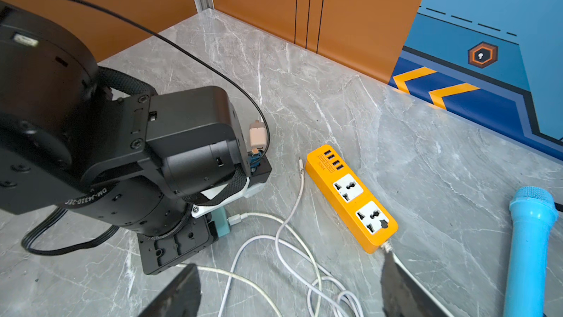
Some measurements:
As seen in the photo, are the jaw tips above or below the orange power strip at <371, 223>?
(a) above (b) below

b

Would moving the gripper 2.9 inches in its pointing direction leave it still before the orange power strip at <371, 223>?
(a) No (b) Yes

b

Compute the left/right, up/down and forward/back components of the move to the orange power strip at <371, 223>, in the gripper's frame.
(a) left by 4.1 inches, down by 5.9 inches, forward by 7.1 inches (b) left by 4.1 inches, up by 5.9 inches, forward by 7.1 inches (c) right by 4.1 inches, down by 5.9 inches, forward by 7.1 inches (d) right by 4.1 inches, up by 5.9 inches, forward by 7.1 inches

c

